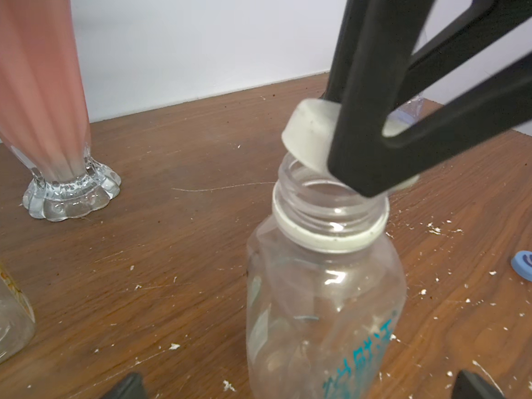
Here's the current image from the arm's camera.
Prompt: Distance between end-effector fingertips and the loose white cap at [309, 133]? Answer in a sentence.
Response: Right now, the loose white cap at [309, 133] is 70 mm from the gripper tips.

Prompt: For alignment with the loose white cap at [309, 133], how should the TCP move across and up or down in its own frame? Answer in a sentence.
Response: The sideways and vertical offset from the gripper's axis to the loose white cap at [309, 133] is 4 mm to the right and 66 mm up.

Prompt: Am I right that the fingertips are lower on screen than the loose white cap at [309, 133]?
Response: Yes.

